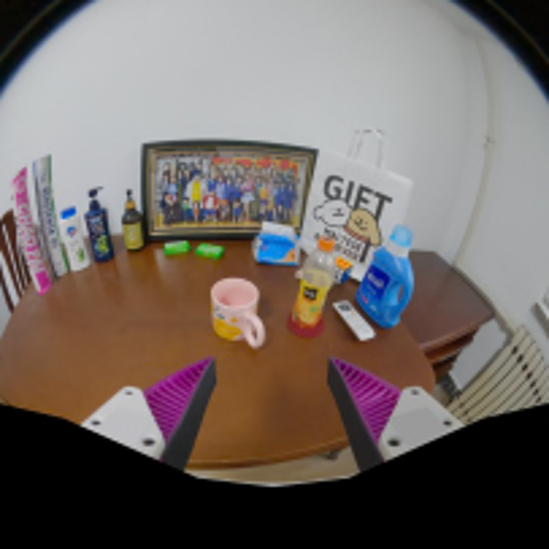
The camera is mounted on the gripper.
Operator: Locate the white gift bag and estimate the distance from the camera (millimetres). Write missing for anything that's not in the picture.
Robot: (366, 193), 725 mm
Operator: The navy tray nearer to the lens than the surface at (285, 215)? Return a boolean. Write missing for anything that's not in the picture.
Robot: missing
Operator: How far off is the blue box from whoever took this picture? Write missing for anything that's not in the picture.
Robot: Close to 892 mm.
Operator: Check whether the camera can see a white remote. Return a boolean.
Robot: true
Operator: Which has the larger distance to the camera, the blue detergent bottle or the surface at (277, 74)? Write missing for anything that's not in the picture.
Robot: It's the surface at (277, 74).
